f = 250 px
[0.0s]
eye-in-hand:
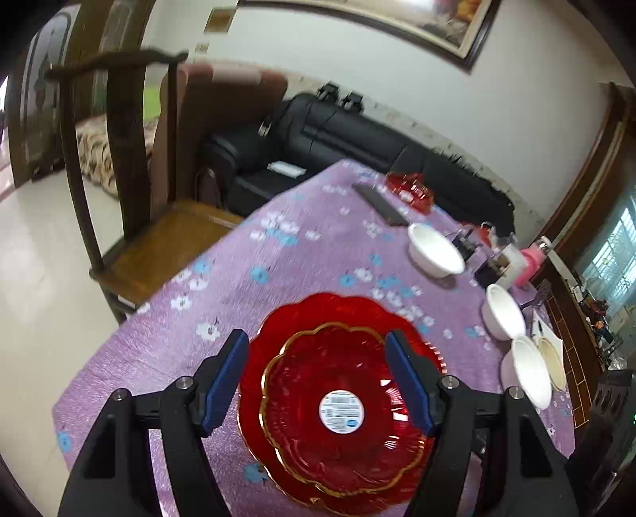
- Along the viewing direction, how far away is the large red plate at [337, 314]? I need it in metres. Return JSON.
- {"estimate_m": 0.237}
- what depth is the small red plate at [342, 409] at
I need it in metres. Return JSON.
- {"estimate_m": 0.198}
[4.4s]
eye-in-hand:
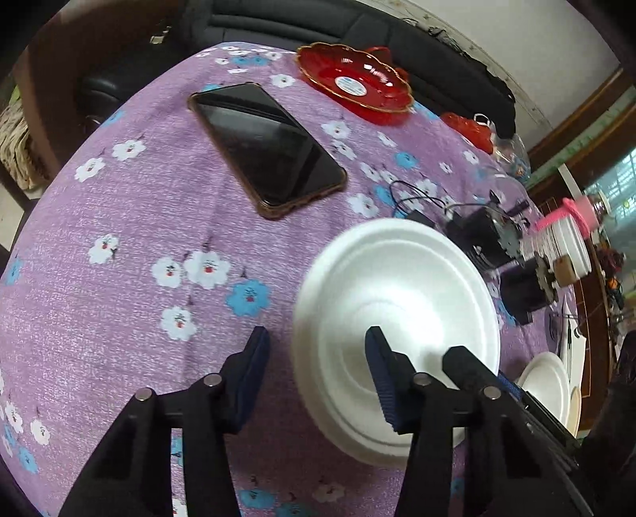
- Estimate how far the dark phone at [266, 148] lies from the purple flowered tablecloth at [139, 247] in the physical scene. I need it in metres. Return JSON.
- {"estimate_m": 0.115}
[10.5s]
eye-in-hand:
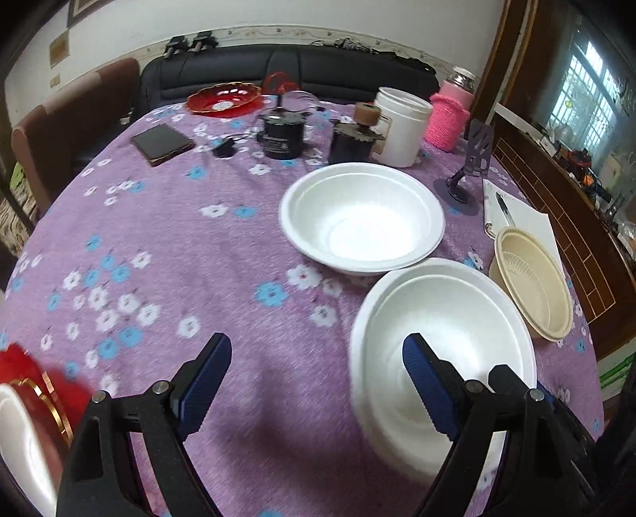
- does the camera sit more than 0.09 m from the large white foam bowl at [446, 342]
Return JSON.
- {"estimate": true}
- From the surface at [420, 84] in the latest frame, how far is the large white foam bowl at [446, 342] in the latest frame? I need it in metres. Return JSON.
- {"estimate_m": 1.484}
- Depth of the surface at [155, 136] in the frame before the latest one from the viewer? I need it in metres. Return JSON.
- {"estimate_m": 0.141}
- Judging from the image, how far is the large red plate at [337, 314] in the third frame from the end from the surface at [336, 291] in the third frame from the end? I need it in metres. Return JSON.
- {"estimate_m": 0.074}
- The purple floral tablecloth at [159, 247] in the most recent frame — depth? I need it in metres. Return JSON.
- {"estimate_m": 0.198}
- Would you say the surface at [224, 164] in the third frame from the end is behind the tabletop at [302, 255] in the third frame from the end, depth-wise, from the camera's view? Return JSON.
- {"estimate": true}
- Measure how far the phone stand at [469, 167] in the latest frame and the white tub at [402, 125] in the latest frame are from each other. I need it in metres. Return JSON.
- {"estimate_m": 0.109}
